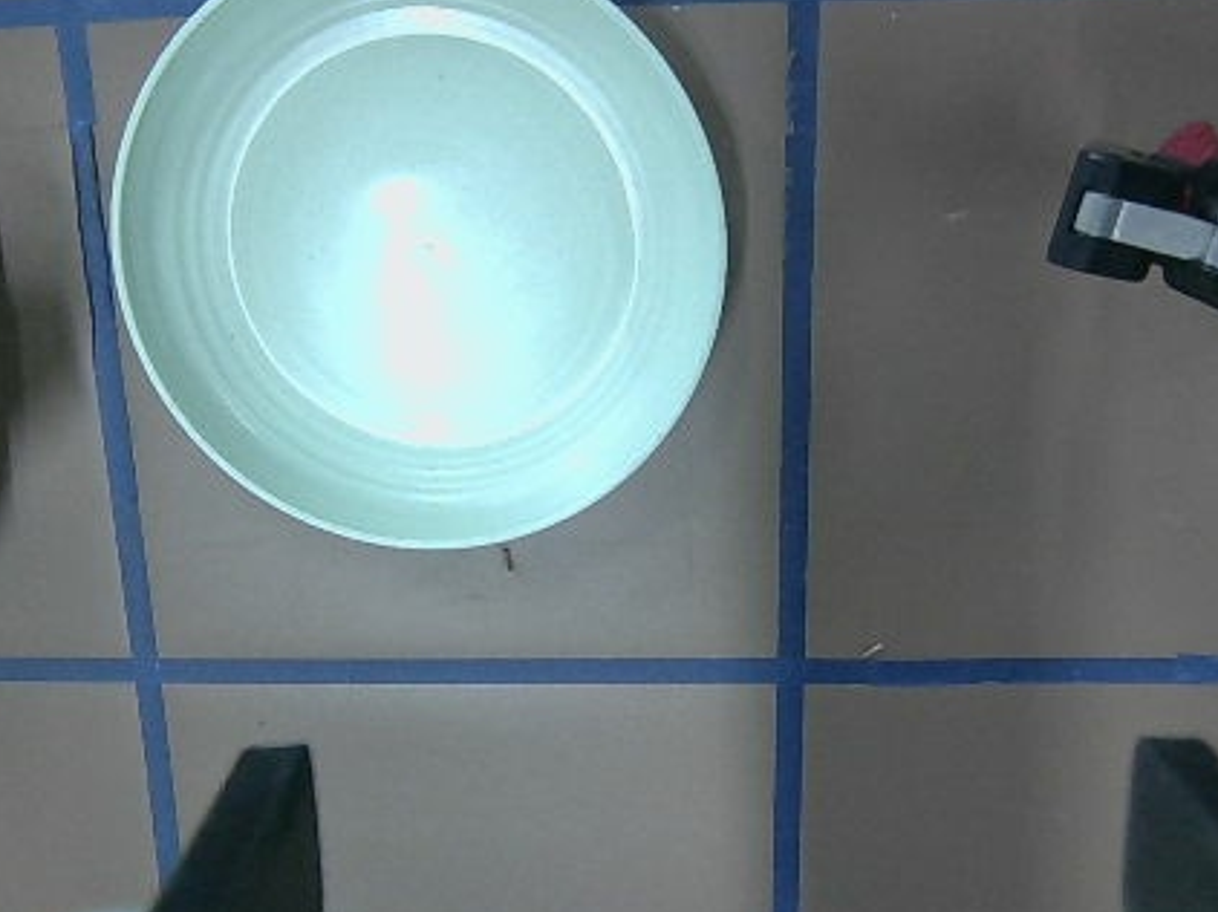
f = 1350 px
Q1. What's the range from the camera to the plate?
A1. 44.6 centimeters

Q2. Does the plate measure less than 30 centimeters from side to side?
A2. yes

